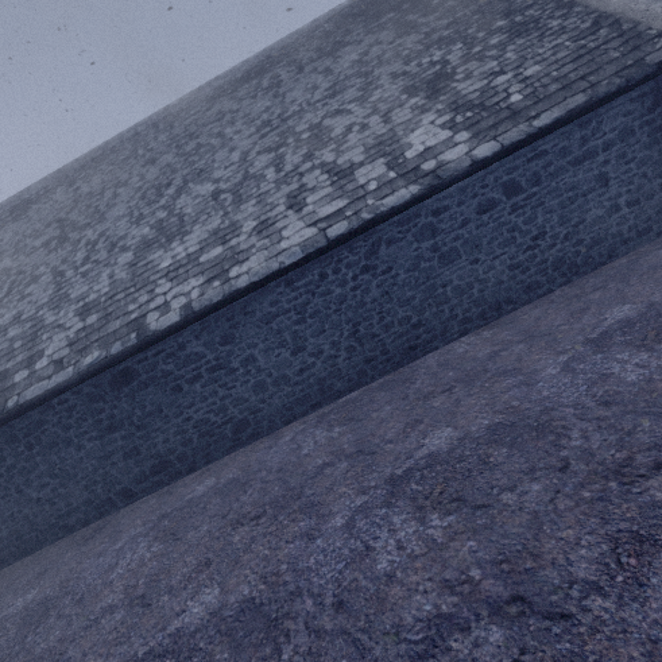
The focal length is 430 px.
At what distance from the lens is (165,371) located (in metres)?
8.60

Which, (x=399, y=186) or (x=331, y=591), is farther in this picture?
(x=399, y=186)

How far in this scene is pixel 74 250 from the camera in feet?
35.8

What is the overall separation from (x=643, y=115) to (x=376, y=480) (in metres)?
8.11

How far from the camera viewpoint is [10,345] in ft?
31.7

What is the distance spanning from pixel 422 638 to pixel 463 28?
11.9m

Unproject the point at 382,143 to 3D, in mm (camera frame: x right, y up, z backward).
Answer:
(1068, 3927, -8942)

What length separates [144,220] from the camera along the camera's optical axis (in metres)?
10.5

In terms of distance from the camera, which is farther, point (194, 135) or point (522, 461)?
point (194, 135)

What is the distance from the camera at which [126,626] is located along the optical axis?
5135 millimetres

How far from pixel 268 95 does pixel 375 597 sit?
39.3ft

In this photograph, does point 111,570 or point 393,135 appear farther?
point 393,135

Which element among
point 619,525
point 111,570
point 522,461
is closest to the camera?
point 619,525

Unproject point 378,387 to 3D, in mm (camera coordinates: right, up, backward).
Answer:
(899, -1071, -8275)

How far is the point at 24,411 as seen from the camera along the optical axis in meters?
8.54

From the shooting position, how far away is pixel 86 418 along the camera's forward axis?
8.77m

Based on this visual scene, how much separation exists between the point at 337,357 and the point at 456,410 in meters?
3.11

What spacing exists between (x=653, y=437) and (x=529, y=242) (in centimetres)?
520

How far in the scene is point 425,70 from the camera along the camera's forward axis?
9.76 metres

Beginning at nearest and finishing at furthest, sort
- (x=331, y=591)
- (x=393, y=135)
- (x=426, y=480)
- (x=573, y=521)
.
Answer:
1. (x=573, y=521)
2. (x=331, y=591)
3. (x=426, y=480)
4. (x=393, y=135)

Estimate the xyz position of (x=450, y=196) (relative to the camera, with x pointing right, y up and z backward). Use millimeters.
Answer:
(2242, 2532, -8036)

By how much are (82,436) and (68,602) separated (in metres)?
3.26

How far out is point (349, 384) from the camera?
8.70 meters
